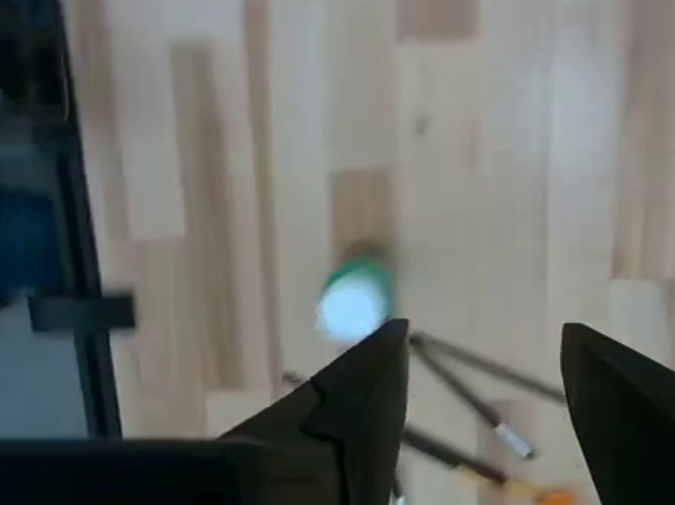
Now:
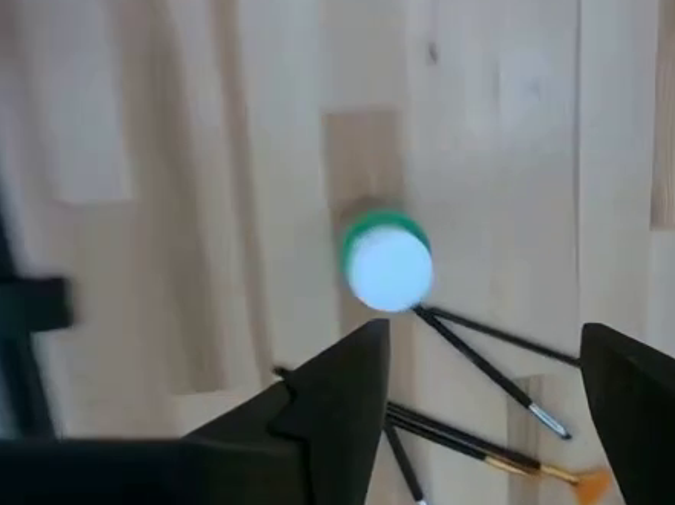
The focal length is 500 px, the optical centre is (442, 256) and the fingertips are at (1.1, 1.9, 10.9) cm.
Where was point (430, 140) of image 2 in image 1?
[417, 194]
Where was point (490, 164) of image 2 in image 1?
[467, 216]
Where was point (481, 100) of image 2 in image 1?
[461, 163]
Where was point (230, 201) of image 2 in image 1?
[255, 238]
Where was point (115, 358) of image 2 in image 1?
[165, 360]
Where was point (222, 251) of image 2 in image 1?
[248, 277]
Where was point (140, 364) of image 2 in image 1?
[182, 365]
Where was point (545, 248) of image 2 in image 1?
[516, 290]
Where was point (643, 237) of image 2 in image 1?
[605, 285]
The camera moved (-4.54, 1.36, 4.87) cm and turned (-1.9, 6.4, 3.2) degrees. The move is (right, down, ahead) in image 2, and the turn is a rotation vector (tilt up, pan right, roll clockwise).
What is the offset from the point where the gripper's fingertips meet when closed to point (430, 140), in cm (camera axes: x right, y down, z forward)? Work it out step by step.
Same point in image 1: (417, 194)
Lens distortion: small
With the camera's turn undone = (417, 194) rotated by (1.9, -6.4, -3.2) degrees = (356, 179)
Disparity in x = 356 - 430 = -74 px
Pixels from centre = 356 - 442 = -86 px
Depth = (focal length × move right - pixels from centre × move ahead) / disparity = (500 × (-4.54) - (-86) × 4.87) / (-74) = (-2270 - (-418.82)) / (-74) = -1851.18 / (-74) = 25.0 cm
Right of the camera = (x - centre x) × depth / focal length = (430 - 442) × 25.0 / 500 = -0.6 cm
Down from the camera = (y - centre y) × depth / focal length = (140 - 256) × 25.0 / 500 = -5.8 cm
Offset = (right, down, depth) - fingertips = (-0.6, -5.8, 25.0) - (1.1, 1.9, 10.9) = (-1.7, -7.7, 14.1) cm
Between the fingers? no
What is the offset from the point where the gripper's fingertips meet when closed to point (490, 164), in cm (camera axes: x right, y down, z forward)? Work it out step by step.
Same point in image 1: (467, 216)
Lens distortion: small
With the camera's turn undone = (467, 216) rotated by (1.9, -6.4, -3.2) degrees = (408, 199)
Disparity in x = 408 - 490 = -82 px
Pixels from centre = 408 - 442 = -34 px
Depth = (focal length × move right - pixels from centre × move ahead) / disparity = (500 × (-4.54) - (-34) × 4.87) / (-82) = (-2270 - (-165.58)) / (-82) = -2104.42 / (-82) = 25.7 cm
Right of the camera = (x - centre x) × depth / focal length = (490 - 442) × 25.7 / 500 = 2.5 cm
Down from the camera = (y - centre y) × depth / focal length = (164 - 256) × 25.7 / 500 = -4.7 cm
Offset = (right, down, depth) - fingertips = (2.5, -4.7, 25.7) - (1.1, 1.9, 10.9) = (1.4, -6.6, 14.8) cm
Between the fingers? no
